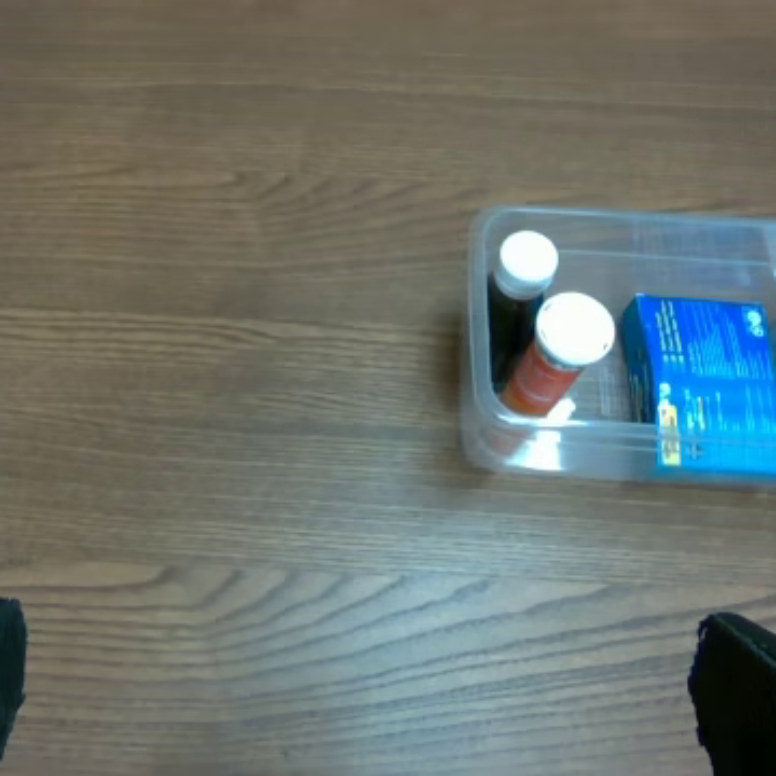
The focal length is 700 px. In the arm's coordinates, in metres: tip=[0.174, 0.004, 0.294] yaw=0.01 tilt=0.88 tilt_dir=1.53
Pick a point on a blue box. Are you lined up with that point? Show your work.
Blue box: pixel (695, 341)
Going straight down, the gripper lands at: (321, 688)
Gap right in the picture ≈ 0.221 m
Gap up in the picture ≈ 0.195 m
Picture right, in the arm's axes = (cos(yaw), sin(yaw)) = (cos(0.01), sin(0.01)) = (1.000, 0.010)
Picture up, in the arm's axes = (-sin(yaw), cos(yaw)) = (-0.010, 1.000)
Move = gap right × picture right + gap up × picture up = 0.221 × (1.000, 0.010) + 0.195 × (-0.010, 1.000) = (0.219, 0.197) m
Target = tip + move = (0.174, 0.004) + (0.219, 0.197) = (0.393, 0.201) m
Length of the move = √(0.219² + 0.197²) = 0.295 m
Lined up (within 0.02 m)? 0.295 ≥ 0.02, so no
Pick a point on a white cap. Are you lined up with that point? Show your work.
White cap: pixel (529, 257)
Going straight down, the gripper lands at: (321, 688)
Gap right in the picture ≈ 0.096 m
Gap up in the picture ≈ 0.196 m
Picture right, in the arm's axes = (cos(yaw), sin(yaw)) = (cos(0.01), sin(0.01)) = (1.000, 0.010)
Picture up, in the arm's axes = (-sin(yaw), cos(yaw)) = (-0.010, 1.000)
Move = gap right × picture right + gap up × picture up = 0.096 × (1.000, 0.010) + 0.196 × (-0.010, 1.000) = (0.094, 0.197) m
Target = tip + move = (0.174, 0.004) + (0.094, 0.197) = (0.268, 0.201) m
Length of the move = √(0.094² + 0.197²) = 0.218 m
Lined up (within 0.02 m)? 0.218 ≥ 0.02, so no
